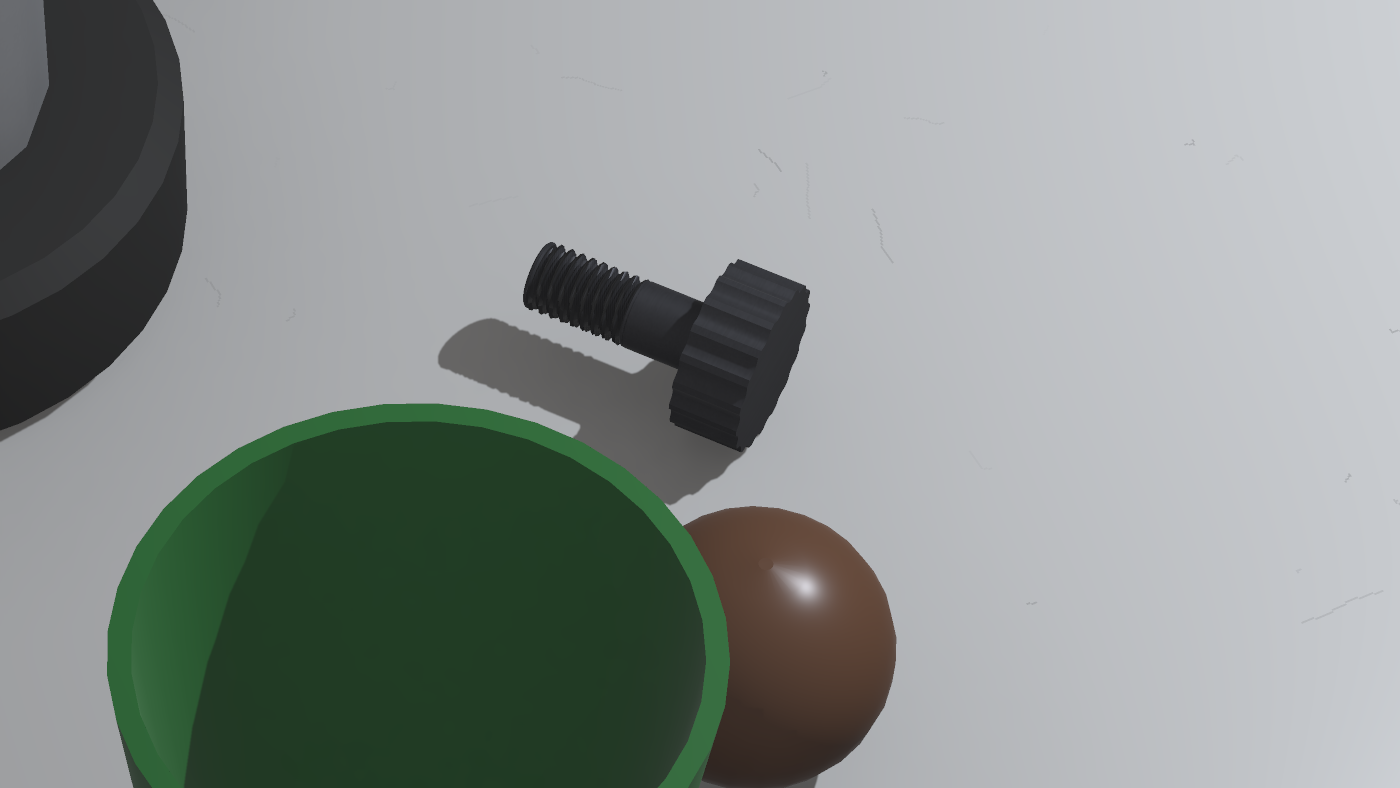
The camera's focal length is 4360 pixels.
What's the camera's distance to point column 1096, row 762?

approx. 67.5 centimeters

What depth would a depth sensor at the camera report for the ball seen at column 793, row 645?

approx. 63.7 centimeters

Find which of point column 481, row 466 and point column 1150, row 461 lies farther from the camera.

point column 1150, row 461

In this picture, how far from the camera is point column 574, row 431?

approx. 70.9 centimeters

